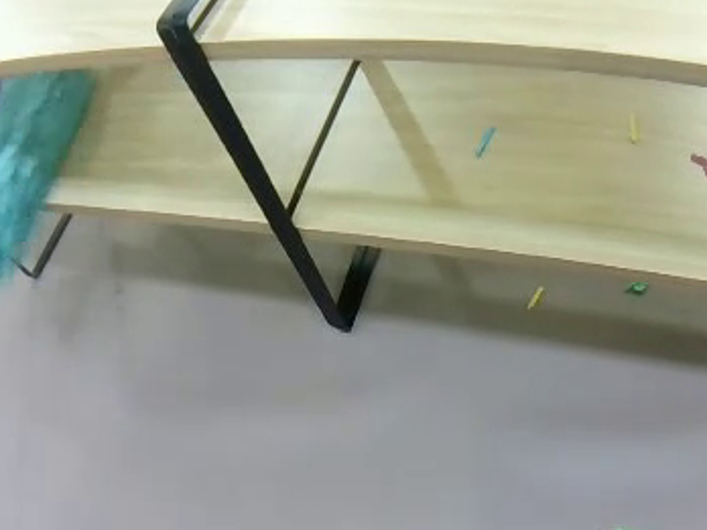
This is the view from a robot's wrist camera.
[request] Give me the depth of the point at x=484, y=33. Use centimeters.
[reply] 35.1 centimeters
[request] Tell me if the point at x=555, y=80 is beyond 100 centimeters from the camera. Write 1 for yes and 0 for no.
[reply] 0
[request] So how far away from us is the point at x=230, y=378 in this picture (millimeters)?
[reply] 682 millimeters
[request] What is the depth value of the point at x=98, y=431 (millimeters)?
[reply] 690 millimeters
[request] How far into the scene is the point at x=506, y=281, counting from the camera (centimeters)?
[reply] 66.2 centimeters
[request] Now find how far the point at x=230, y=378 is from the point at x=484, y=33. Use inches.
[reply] 17.3 inches
